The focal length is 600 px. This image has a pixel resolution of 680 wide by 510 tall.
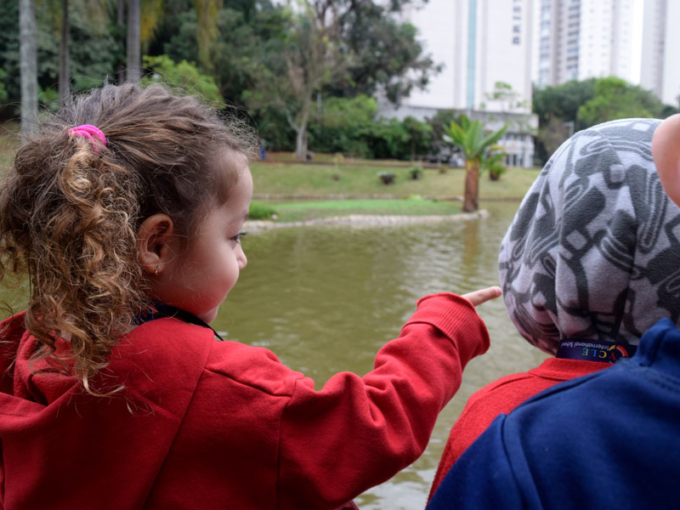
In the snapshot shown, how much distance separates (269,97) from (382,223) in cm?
1425

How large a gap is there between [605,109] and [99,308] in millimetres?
40155

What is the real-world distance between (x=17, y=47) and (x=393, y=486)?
27760mm

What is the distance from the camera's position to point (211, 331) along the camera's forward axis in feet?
2.96

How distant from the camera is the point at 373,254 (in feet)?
23.8

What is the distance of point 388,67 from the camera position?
32277 millimetres

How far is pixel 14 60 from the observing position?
80.3 ft

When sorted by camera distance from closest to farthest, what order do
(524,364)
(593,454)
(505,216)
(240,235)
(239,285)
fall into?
(593,454) < (240,235) < (524,364) < (239,285) < (505,216)

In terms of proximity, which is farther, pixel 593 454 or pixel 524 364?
pixel 524 364

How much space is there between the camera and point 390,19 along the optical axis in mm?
32090

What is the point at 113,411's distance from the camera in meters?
0.83

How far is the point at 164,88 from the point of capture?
1078 mm

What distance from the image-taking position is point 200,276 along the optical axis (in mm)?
985

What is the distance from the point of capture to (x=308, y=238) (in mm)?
8868

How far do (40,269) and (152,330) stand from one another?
0.60 feet

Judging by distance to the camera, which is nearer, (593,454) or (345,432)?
(593,454)

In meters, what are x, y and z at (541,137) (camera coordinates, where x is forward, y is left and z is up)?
(38.70, -13.14, 7.66)

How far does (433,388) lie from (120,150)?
2.03ft

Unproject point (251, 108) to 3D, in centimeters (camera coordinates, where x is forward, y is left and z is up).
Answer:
(2497, 373, 615)

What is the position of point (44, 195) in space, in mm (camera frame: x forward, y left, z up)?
(847, 420, 85)

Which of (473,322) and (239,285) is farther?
(239,285)

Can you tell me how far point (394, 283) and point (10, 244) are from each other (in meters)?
4.54

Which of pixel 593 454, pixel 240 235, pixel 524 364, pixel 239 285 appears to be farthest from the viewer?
pixel 239 285
